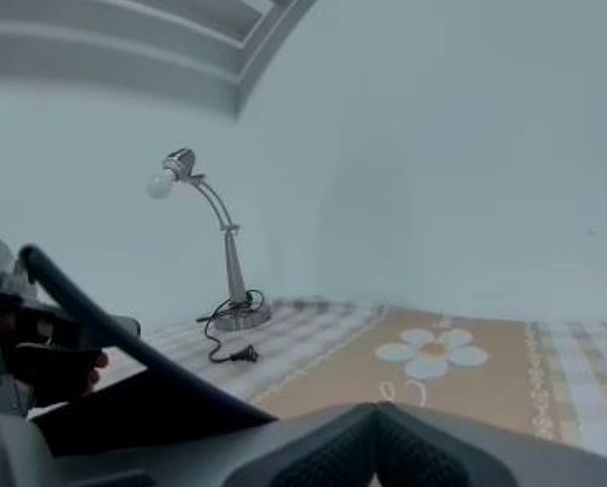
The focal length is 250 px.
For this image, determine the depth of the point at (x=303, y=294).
29.9 inches.
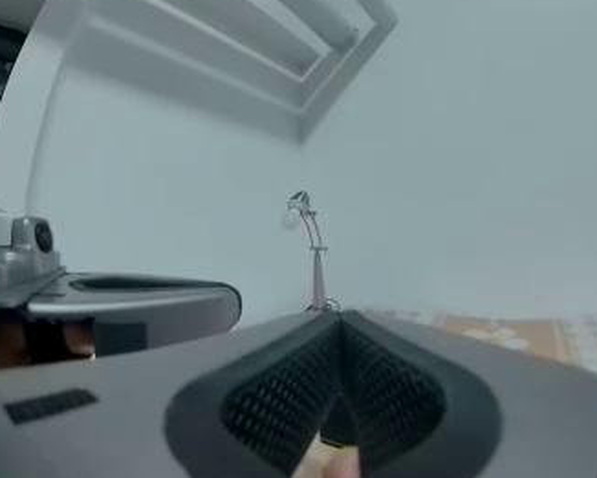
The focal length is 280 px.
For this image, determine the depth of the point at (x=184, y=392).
2.4 inches.
